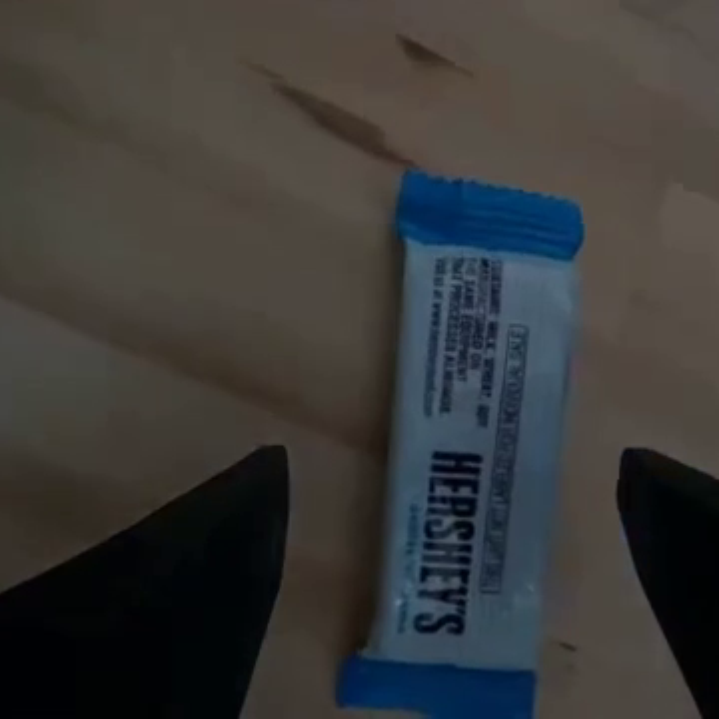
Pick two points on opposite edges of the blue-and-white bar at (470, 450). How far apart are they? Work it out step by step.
Real size ≈ 3.0 cm
Endpoints: (390, 441), (558, 461)
Size in the image = sqrt((558 - 390)^2 + (461 - 441)^2) = 169 px
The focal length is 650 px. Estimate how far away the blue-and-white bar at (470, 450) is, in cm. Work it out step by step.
Depth = focal length * real size / size in the image = 650 * 3.0 / 169 = 11.5 cm
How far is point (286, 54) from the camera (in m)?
0.111
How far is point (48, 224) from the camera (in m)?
0.103
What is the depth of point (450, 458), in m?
0.110
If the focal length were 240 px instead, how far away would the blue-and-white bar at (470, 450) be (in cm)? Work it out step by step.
Depth = focal length * real size / size in the image = 240 * 3.0 / 169 = 4.3 cm
